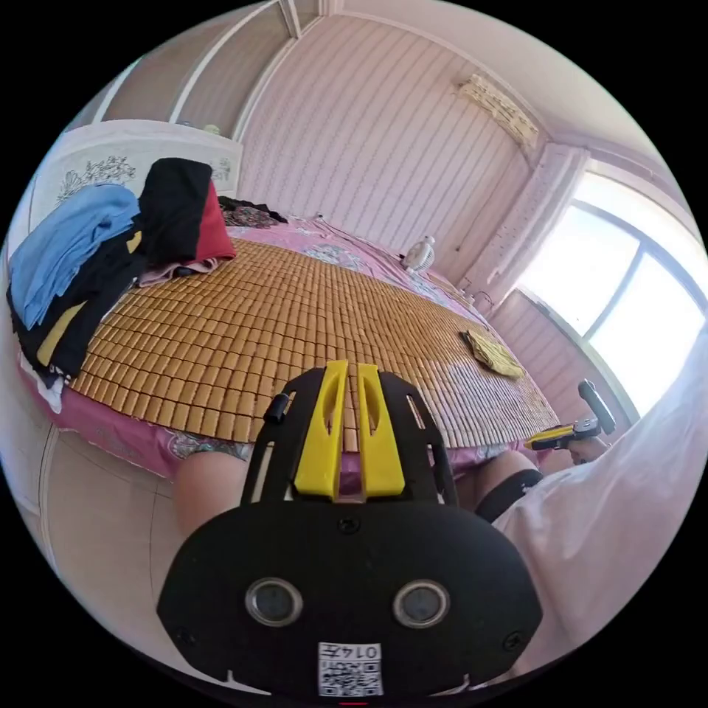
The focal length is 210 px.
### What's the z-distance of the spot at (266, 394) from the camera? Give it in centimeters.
roughly 32.5 centimeters

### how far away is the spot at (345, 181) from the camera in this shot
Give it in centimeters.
roughly 145.9 centimeters

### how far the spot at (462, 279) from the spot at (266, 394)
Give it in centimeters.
roughly 257.7 centimeters

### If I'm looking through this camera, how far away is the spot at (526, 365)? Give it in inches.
roughly 57.9 inches

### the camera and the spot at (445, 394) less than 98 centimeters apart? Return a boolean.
true

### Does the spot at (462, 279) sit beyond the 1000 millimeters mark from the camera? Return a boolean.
true

